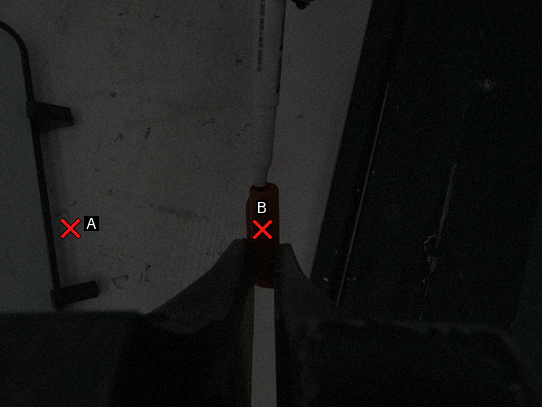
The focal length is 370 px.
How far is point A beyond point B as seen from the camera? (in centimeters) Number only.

16.2

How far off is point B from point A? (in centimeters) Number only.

22.7

